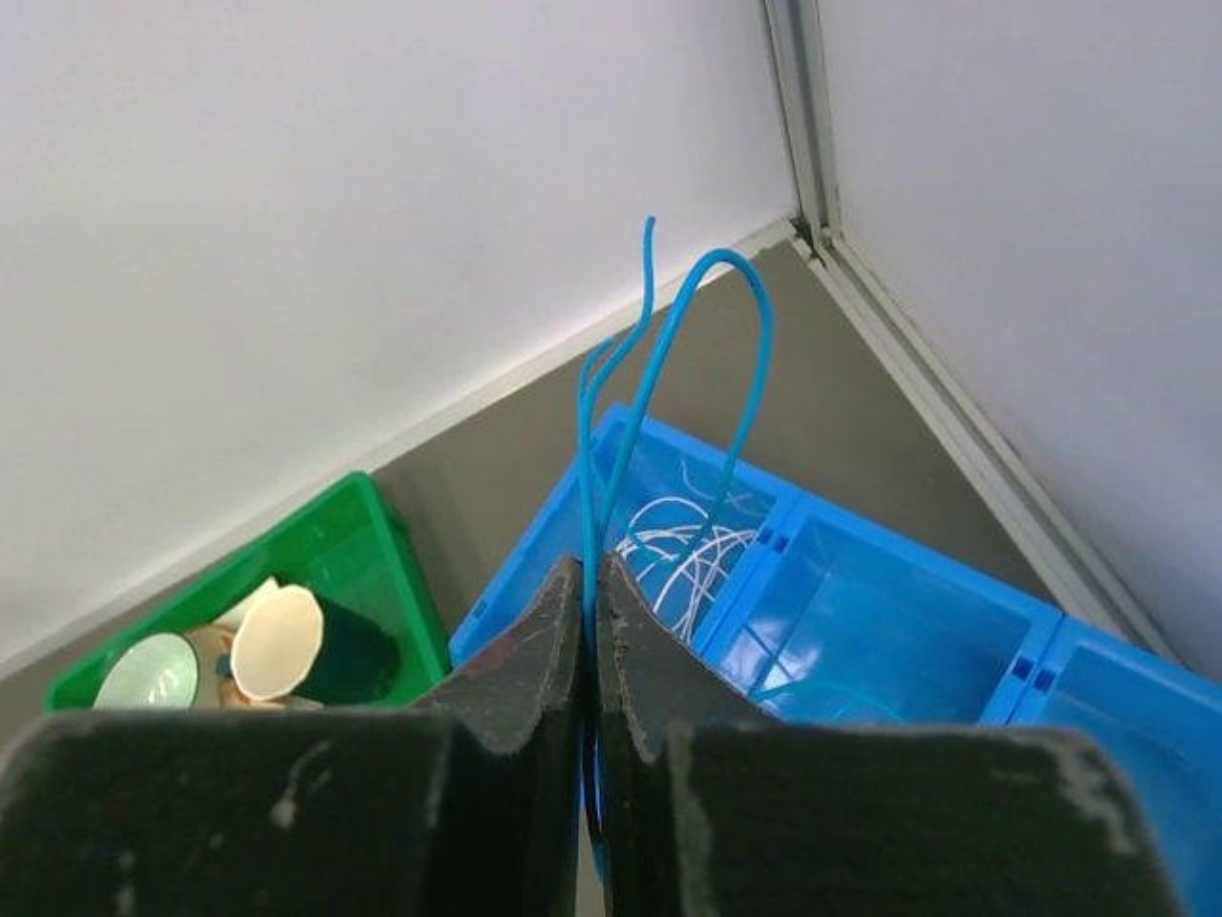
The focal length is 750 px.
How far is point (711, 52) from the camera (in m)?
0.55
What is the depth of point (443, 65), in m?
0.49
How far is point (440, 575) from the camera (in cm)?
66.1
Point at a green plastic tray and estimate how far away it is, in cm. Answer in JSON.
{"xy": [346, 549], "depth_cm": 70.2}
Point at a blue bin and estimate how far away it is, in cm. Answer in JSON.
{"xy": [854, 625], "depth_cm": 52.0}
